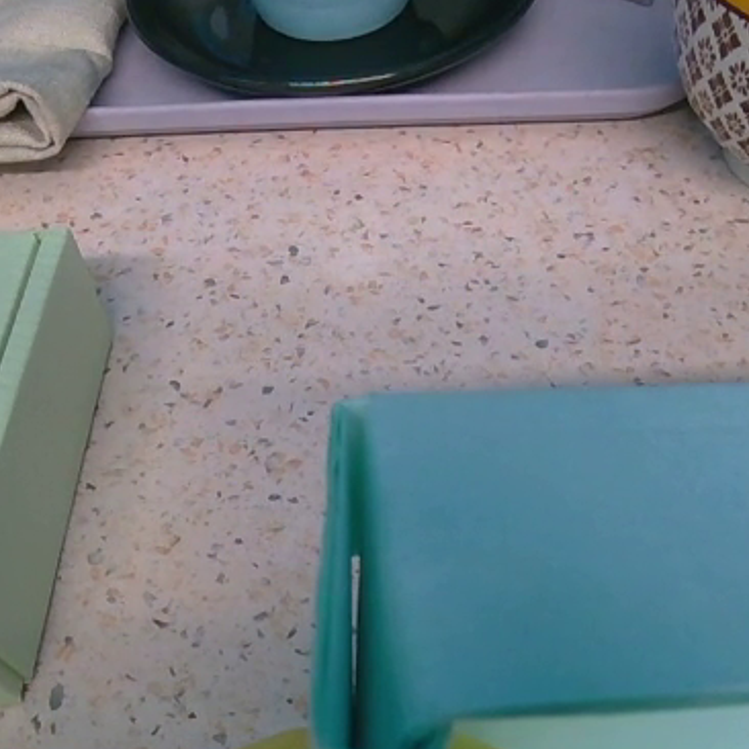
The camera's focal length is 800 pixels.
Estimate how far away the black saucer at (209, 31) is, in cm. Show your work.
Actual span ≈ 11.6 cm
Edge pixels: (146, 42), (490, 42)
Span in the image = 490 - 146 = 344 px
Distance = focal length · actual span / span in the image = 800 · 11.6 / 344 = 27.0 cm
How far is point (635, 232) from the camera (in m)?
0.23
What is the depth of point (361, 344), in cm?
21.9
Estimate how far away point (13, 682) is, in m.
0.17
